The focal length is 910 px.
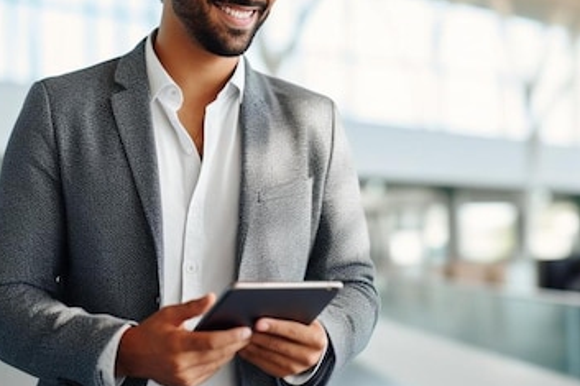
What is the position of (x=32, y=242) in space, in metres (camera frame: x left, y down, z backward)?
(0.53, 0.10, -1.93)

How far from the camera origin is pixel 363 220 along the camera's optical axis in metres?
2.17

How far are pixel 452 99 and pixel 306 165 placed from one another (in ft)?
104

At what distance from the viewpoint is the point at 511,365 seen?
1259cm

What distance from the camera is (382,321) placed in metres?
20.4

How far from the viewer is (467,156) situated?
31403 mm

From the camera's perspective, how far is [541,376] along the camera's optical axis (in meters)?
11.6

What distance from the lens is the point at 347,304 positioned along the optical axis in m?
2.04

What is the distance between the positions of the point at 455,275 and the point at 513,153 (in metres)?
6.16

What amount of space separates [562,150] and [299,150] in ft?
113

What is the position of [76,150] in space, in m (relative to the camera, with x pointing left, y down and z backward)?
(0.46, -0.09, -2.01)

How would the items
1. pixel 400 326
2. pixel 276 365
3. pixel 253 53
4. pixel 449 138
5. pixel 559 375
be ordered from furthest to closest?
pixel 449 138 > pixel 253 53 > pixel 400 326 > pixel 559 375 > pixel 276 365

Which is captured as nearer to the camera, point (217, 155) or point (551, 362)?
point (217, 155)

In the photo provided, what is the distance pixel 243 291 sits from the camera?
1612 mm

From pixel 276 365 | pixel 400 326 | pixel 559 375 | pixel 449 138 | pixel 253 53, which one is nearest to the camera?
pixel 276 365

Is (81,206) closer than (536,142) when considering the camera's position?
Yes

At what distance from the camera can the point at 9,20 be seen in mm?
18884

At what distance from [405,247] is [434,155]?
4075mm

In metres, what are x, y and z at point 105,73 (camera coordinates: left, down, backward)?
(0.43, -0.28, -2.17)

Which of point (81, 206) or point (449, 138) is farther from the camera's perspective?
point (449, 138)

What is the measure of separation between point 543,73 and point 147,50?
34020mm

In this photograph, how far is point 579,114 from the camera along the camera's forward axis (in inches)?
1484

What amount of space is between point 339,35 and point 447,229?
826 cm
